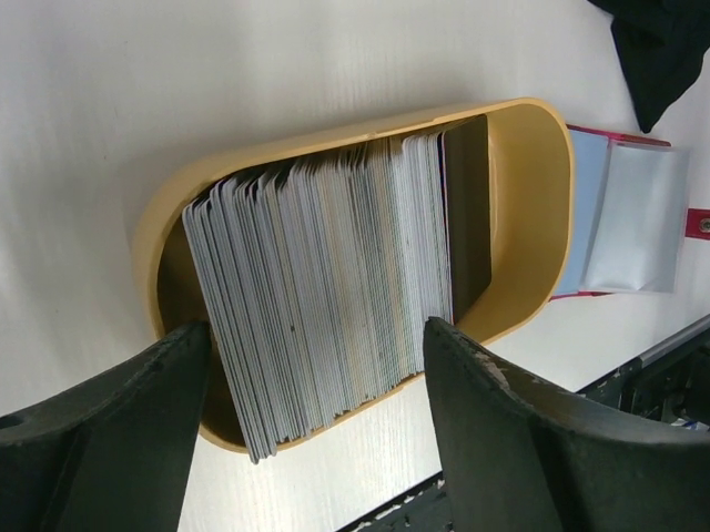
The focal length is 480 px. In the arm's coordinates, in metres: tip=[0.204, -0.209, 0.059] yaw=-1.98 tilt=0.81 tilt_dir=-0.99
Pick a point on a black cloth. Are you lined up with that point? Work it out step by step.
Black cloth: pixel (663, 30)
Going straight down, the gripper lands at: (305, 322)
Gap right in the image ~ 0.244 m
Gap up in the image ~ 0.120 m
Image right, in the arm's axes = (cos(yaw), sin(yaw)) = (cos(-1.98), sin(-1.98)) = (-0.398, -0.917)
Image up, in the arm's axes = (-sin(yaw), cos(yaw)) = (0.917, -0.398)
Move = gap right * image right + gap up * image up = 0.244 * (-0.398, -0.917) + 0.120 * (0.917, -0.398) = (0.013, -0.272) m
New position = tip + move = (0.204, -0.209) + (0.013, -0.272) = (0.217, -0.481) m
Length of the move = sqrt(0.013**2 + (-0.272)**2) = 0.272 m
Lined up (within 0.02 m)? 0.272 >= 0.02, so no
